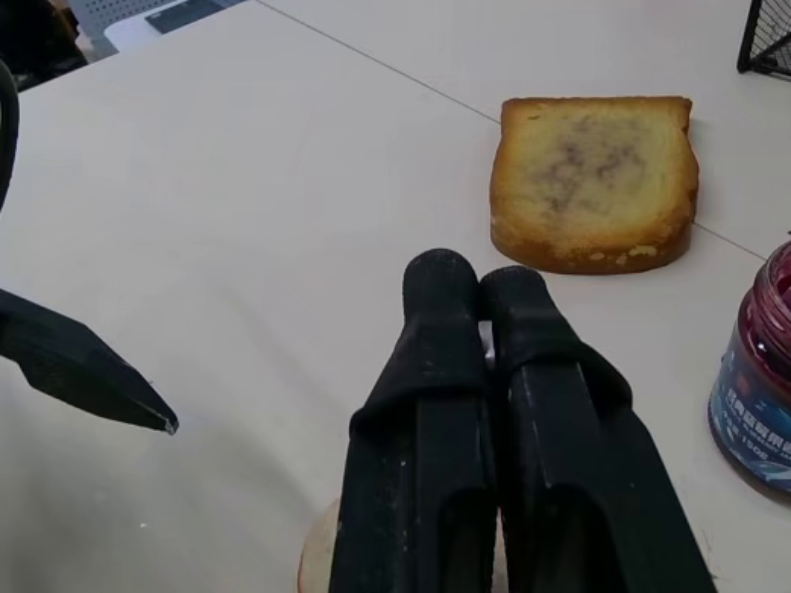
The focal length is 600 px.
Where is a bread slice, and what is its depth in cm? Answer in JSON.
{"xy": [595, 175], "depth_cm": 31.1}
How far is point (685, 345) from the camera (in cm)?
25.1
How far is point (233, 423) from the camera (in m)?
0.257
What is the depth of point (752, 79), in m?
0.386
